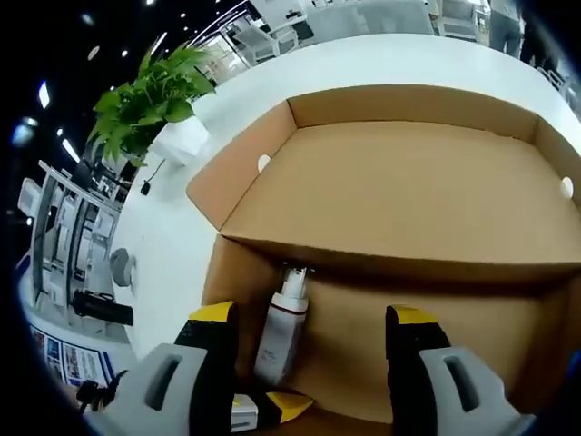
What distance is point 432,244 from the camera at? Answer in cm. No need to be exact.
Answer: approx. 7 cm
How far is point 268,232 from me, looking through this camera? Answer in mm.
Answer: approx. 114 mm
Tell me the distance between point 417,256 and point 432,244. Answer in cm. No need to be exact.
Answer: approx. 1 cm
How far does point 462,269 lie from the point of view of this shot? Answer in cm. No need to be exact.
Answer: approx. 7 cm
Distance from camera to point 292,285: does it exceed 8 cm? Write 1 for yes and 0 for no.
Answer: 1
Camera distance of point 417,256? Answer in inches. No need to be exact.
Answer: approx. 3 in
